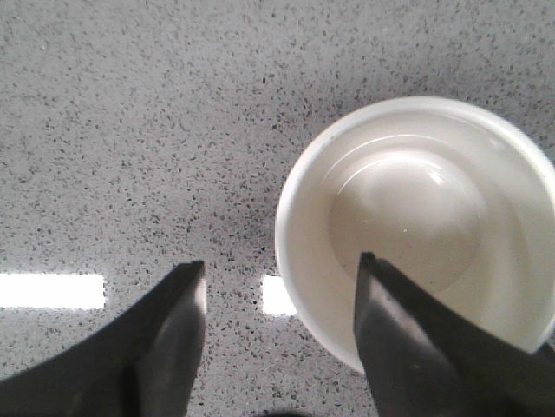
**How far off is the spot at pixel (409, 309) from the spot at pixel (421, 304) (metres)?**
0.004 metres

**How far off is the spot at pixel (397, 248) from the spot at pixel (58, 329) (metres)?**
0.212 metres

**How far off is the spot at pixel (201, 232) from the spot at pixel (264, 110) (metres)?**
0.079 metres

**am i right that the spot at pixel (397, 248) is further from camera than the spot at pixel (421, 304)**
yes

